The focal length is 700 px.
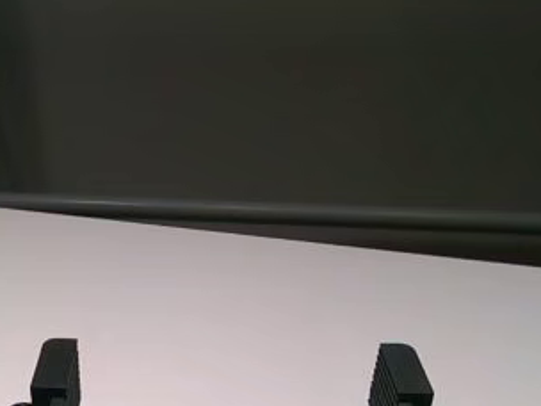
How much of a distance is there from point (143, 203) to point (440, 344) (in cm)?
46.8

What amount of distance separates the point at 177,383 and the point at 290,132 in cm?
65.3

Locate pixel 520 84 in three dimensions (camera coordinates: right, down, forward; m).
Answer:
(0.306, -0.143, 0.931)

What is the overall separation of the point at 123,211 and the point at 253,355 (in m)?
0.45

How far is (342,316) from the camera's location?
39.2cm

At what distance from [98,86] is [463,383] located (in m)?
0.70

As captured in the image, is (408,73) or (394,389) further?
(408,73)

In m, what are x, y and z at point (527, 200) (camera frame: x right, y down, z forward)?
(0.343, -0.001, 0.999)

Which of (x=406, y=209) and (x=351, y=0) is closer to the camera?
(x=406, y=209)

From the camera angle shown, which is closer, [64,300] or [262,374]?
[262,374]

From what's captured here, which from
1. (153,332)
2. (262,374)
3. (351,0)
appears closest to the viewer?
(262,374)

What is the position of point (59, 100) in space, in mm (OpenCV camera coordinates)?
(-282, -137, 929)

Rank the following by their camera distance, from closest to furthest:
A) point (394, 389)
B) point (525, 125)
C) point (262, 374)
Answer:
point (394, 389)
point (262, 374)
point (525, 125)

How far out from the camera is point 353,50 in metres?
0.91

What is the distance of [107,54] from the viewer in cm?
90.5

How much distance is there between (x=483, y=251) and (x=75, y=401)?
0.85 meters

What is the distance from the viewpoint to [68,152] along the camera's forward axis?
96.1 centimetres

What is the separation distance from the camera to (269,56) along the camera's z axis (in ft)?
2.98

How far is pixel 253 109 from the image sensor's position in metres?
0.94

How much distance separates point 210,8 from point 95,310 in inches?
22.99

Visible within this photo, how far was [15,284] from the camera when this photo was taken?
0.40 m

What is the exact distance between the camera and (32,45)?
0.90m

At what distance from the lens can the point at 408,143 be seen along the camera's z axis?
963 mm
